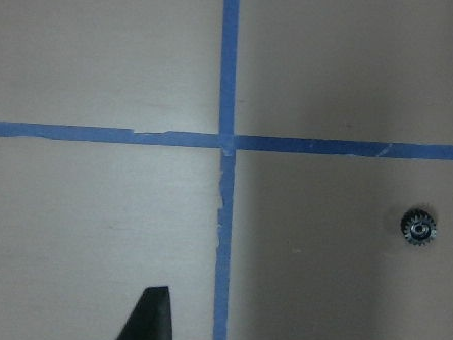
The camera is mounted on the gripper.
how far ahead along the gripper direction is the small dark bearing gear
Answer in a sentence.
For the fingertips to be even with the small dark bearing gear, the arm must advance 15.0 cm.
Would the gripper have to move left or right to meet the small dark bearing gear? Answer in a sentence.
To line up with the small dark bearing gear, the gripper must shift right.
